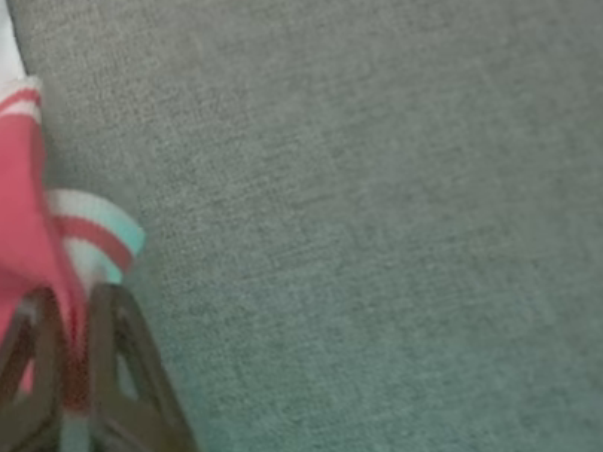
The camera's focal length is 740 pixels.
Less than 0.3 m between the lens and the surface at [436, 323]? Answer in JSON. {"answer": true}
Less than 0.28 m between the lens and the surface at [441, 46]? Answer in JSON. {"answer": true}
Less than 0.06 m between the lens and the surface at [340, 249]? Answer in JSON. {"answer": false}
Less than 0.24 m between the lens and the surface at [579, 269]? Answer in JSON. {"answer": true}
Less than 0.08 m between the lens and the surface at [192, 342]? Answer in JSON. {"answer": false}
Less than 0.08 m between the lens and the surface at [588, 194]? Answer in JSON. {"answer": false}
